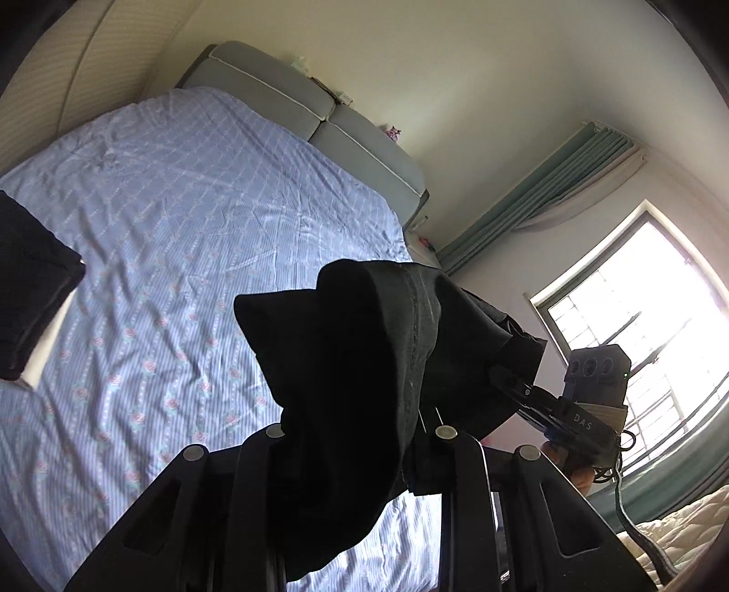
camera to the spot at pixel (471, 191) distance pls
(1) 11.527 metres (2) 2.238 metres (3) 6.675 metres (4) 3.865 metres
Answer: 2
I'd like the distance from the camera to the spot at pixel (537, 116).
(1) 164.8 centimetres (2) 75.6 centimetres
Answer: 1
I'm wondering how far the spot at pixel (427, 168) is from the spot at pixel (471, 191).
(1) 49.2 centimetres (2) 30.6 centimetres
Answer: 1
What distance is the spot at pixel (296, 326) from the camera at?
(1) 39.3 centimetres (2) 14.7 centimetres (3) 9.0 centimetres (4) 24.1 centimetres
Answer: 3
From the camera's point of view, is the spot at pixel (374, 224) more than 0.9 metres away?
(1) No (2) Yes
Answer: 2
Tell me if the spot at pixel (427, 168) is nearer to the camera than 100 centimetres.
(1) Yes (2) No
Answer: 2
